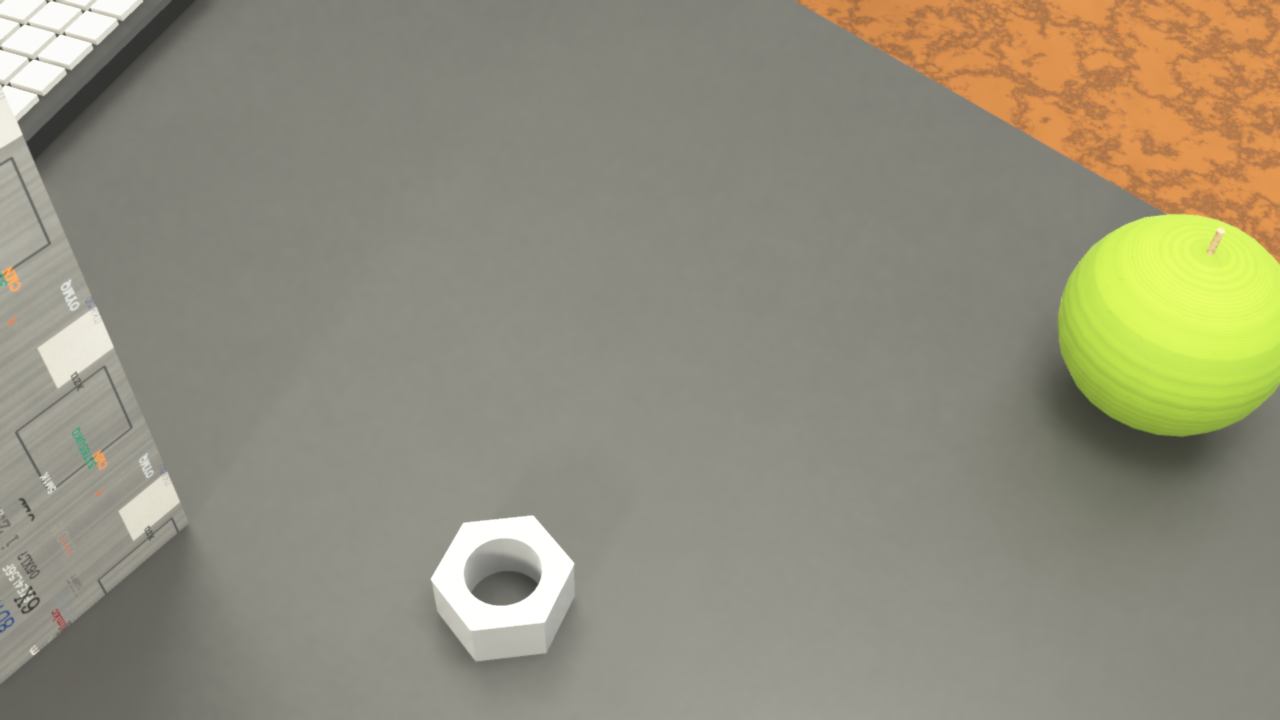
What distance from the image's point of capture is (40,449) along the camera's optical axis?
378 mm

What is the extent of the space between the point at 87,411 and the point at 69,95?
0.794 ft

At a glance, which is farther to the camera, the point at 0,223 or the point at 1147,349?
the point at 1147,349

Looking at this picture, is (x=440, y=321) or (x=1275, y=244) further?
(x=1275, y=244)

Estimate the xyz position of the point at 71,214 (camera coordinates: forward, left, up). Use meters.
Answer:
(0.546, 0.231, 0.059)

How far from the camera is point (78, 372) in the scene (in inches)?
14.78

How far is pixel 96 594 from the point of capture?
1.411 ft

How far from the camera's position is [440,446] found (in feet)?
1.56

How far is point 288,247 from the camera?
1.760 ft

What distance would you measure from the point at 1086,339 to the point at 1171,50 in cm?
182.5

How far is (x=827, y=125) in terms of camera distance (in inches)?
23.28

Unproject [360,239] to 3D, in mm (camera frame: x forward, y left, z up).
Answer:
(540, 112, 48)

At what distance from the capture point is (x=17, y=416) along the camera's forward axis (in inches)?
14.36

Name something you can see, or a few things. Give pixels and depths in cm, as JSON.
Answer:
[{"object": "nut", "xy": [498, 555], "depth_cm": 43.5}]

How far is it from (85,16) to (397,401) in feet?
0.85

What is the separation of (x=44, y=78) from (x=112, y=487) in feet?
0.81

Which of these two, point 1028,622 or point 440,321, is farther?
point 440,321

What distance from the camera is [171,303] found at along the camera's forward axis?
51.6 centimetres
